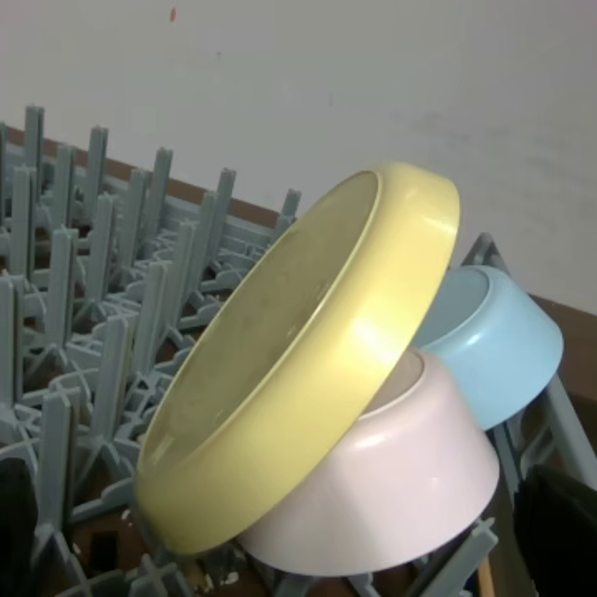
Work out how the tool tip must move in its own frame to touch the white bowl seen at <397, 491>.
In the gripper's own frame, the offset from the fingertips to the white bowl seen at <397, 491> is 42mm right, 70mm down and 68mm forward.
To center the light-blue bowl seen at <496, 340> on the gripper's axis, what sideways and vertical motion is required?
To line the gripper up with the light-blue bowl seen at <496, 340> in its own frame, it should move 110mm right and 65mm down.
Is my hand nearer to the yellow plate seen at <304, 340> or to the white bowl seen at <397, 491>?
Comparing the yellow plate seen at <304, 340> with the white bowl seen at <397, 491>, the fingertips are nearer to the yellow plate.
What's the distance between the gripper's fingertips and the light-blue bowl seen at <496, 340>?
Distance from the claw tips to the light-blue bowl seen at <496, 340> is estimated at 206mm.
